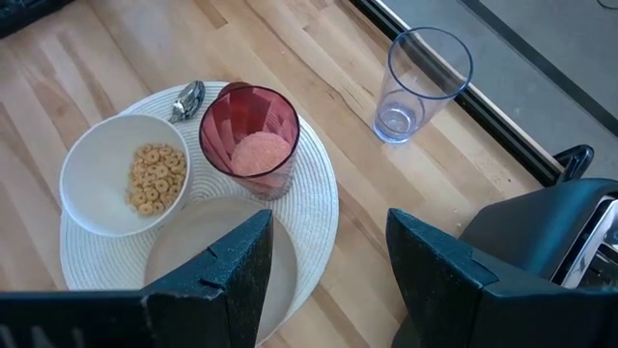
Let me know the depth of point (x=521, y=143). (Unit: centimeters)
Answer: 42.8 cm
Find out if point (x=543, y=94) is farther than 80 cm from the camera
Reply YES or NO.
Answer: YES
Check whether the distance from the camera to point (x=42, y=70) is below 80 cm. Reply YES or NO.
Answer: YES
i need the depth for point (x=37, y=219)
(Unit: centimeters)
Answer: 41.5 cm
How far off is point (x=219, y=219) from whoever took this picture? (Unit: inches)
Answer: 16.1 in
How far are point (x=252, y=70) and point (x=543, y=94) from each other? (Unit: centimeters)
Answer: 151.7 cm
